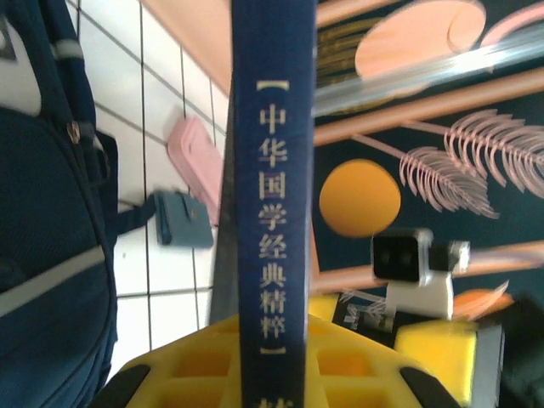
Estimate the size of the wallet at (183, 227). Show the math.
Real size ≈ 7.3 cm
Opposite edges: (183, 193), (183, 246)
Size in pixels = 246 − 193 = 53 px
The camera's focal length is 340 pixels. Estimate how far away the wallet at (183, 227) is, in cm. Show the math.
Depth = focal length × real size ÷ size in pixels = 340 × 7.3 ÷ 53 = 46.8 cm
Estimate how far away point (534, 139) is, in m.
0.679
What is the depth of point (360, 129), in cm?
80.7
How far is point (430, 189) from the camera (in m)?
0.731
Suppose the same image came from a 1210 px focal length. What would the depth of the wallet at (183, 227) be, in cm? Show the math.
Depth = focal length × real size ÷ size in pixels = 1210 × 7.3 ÷ 53 = 166.7 cm
